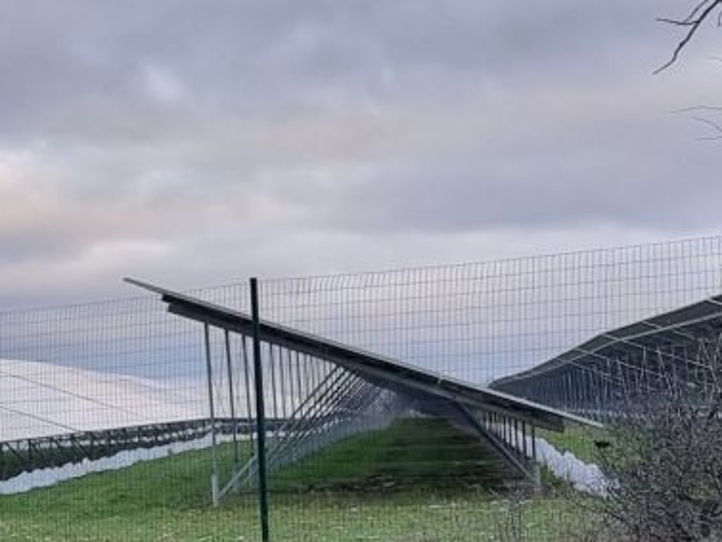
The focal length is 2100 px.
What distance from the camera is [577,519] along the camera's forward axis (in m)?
9.81

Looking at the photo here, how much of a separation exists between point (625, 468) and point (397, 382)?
9483mm

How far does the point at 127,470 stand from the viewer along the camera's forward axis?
21.9 m

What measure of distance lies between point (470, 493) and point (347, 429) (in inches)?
259

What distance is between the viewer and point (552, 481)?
11.4 m

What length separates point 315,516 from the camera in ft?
51.8

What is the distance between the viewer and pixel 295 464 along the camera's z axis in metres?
17.9

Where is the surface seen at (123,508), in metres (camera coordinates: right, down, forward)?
(-2.15, 2.13, 18.72)

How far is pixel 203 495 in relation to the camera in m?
18.0

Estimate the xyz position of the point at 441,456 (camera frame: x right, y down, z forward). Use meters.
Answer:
(0.68, 1.65, 18.87)

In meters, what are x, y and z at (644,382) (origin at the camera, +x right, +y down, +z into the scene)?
(1.21, 0.49, 9.36)

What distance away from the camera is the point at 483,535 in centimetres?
1225

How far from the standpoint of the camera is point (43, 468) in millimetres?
25941

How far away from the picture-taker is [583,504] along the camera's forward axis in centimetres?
975
